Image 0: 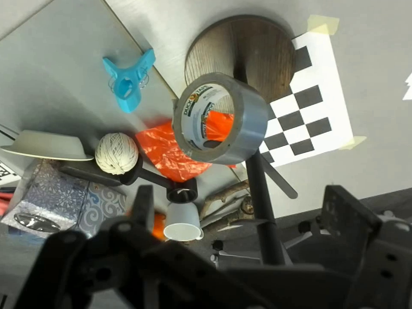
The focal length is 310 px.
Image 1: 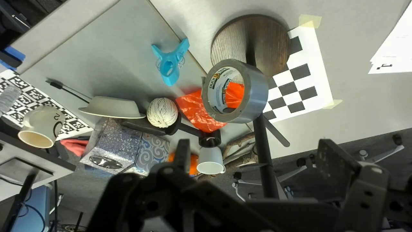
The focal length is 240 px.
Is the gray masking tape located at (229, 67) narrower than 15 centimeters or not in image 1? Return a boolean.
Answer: true
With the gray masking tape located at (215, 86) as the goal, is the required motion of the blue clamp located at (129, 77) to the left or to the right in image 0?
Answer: right
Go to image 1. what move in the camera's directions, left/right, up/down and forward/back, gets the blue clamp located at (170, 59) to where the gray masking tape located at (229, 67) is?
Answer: right: 10.8 centimeters, down: 3.3 centimeters, back: 7.7 centimeters
